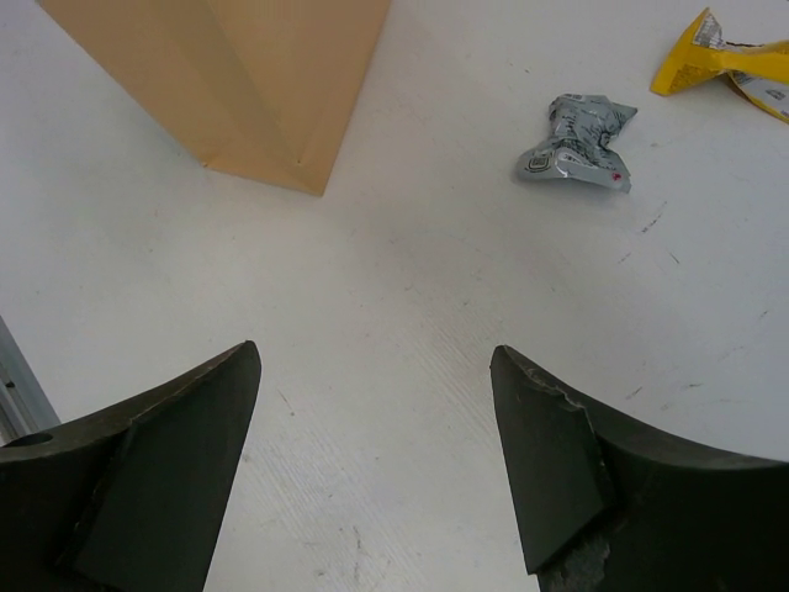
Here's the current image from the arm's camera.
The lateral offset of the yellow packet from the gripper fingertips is 24 cm to the right.
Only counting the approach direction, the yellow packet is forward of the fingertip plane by 30 cm.
